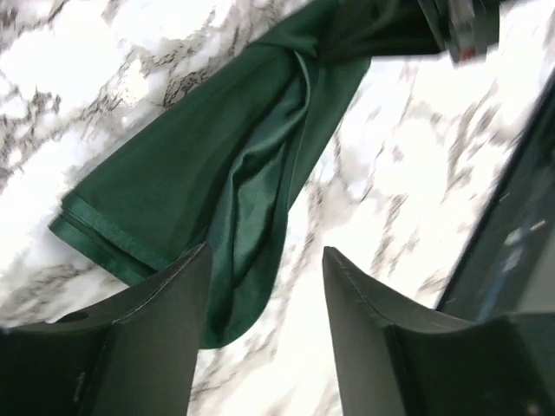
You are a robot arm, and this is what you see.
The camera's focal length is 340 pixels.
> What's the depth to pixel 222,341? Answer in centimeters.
18.9 centimeters.
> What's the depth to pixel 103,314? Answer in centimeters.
7.7 centimeters.
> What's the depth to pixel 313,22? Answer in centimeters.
22.2 centimeters.
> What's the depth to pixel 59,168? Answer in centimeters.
17.8 centimeters.
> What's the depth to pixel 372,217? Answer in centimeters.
28.9 centimeters.
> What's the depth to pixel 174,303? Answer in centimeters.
10.0 centimeters.
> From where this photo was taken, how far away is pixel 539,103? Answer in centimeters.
39.9 centimeters.
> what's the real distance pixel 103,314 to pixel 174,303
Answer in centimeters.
2.5 centimeters.
